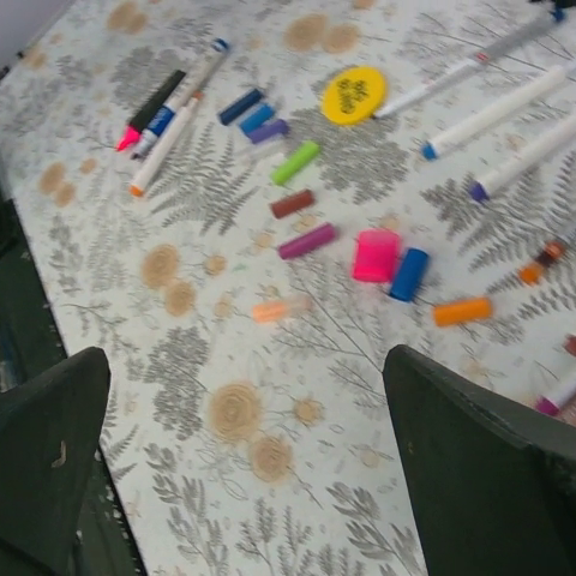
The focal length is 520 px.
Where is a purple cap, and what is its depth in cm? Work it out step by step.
Location: (276, 126)
Endpoints: (249, 137), (287, 125)
Span in the image = √((287 - 249)² + (137 - 125)²) = 40 px
Actual span ≈ 3.2 cm
Distance from the camera = focal length · actual span / span in the image = 520 · 3.2 / 40 = 41.6 cm
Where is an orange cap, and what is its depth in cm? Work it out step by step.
Location: (465, 311)
Endpoints: (435, 316), (491, 306)
Span in the image = √((491 - 435)² + (316 - 306)²) = 57 px
Actual span ≈ 3.1 cm
Distance from the camera = focal length · actual span / span in the image = 520 · 3.1 / 57 = 28.3 cm
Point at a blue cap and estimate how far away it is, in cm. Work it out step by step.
Location: (407, 279)
Endpoints: (399, 299), (419, 251)
Span in the image = √((419 - 399)² + (299 - 251)²) = 52 px
Actual span ≈ 3.1 cm
Distance from the camera = focal length · actual span / span in the image = 520 · 3.1 / 52 = 31.0 cm
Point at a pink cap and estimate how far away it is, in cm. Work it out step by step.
Location: (376, 257)
Endpoints: (372, 281), (380, 229)
Span in the image = √((380 - 372)² + (281 - 229)²) = 53 px
Actual span ≈ 3.5 cm
Distance from the camera = focal length · actual span / span in the image = 520 · 3.5 / 53 = 34.3 cm
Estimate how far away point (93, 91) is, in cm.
58.4
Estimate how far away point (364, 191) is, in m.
0.362
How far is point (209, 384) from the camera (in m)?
0.370
